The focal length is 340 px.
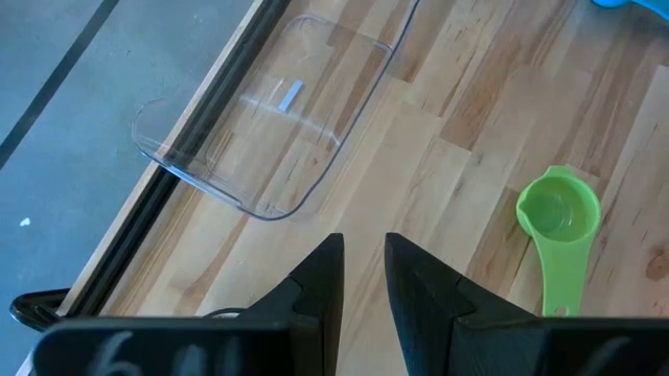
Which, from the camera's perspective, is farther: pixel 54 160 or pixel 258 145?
pixel 54 160

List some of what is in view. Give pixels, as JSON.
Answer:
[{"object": "clear basket", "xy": [261, 136]}]

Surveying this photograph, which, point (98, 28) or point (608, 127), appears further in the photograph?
point (98, 28)

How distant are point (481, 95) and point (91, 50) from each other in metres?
1.811

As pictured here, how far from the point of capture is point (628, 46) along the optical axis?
1.194 feet

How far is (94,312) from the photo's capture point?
0.365 m

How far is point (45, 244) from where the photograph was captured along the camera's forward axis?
53.31 inches

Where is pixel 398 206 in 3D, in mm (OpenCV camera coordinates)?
(65, 16, 354)

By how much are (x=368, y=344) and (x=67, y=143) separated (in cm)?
166.6

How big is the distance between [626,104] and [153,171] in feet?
1.691

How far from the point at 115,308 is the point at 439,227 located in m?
0.357

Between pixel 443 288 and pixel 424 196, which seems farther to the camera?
pixel 424 196

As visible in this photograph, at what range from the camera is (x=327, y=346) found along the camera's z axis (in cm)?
6.4

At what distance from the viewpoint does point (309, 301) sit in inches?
2.50

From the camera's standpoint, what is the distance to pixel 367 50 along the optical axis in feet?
1.299

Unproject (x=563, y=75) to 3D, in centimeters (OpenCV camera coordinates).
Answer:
(24.7, -12.6, 36.5)

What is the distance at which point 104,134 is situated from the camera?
4.684 ft

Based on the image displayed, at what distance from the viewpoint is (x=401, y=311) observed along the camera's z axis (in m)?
0.088
